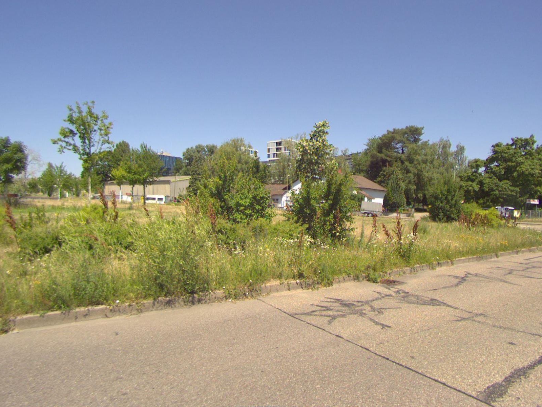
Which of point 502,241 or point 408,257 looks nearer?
point 408,257

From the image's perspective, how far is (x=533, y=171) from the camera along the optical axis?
37925 millimetres

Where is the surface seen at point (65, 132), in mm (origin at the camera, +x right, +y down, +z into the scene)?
(-10106, -3350, 16257)

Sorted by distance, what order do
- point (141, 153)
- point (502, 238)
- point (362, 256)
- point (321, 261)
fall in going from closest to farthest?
1. point (321, 261)
2. point (362, 256)
3. point (502, 238)
4. point (141, 153)

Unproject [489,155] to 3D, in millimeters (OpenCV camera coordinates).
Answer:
(26965, -5722, 41568)

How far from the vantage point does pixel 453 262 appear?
32.3ft

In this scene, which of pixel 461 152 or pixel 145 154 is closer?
pixel 145 154

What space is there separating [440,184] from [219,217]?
2286cm

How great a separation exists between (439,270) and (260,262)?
4.97 metres

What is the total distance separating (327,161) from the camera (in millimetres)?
19470

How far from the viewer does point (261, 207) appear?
10.6 meters

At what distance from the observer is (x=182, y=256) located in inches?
211

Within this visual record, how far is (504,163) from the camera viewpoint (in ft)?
136

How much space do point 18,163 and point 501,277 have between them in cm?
3238

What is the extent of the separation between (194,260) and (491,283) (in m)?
6.16

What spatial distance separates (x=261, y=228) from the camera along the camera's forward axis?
911 centimetres

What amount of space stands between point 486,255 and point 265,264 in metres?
8.44

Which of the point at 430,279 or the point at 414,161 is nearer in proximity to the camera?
the point at 430,279

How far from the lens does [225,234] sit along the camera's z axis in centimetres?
797

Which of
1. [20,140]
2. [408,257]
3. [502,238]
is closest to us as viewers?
[408,257]

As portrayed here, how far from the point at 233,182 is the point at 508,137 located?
43.6 m

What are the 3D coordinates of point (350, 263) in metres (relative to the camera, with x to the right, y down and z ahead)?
(1.79, 1.30, 7.57)

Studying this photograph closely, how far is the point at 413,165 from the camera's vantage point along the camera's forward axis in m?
72.2
